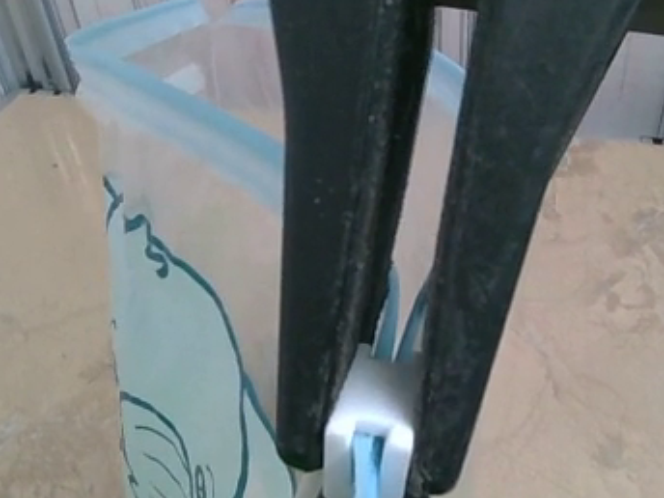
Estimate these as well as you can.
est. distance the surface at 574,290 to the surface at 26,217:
43 centimetres
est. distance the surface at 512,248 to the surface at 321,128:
2 centimetres
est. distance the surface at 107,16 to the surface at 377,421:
79 centimetres
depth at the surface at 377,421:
7 centimetres
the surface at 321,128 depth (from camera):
7 centimetres
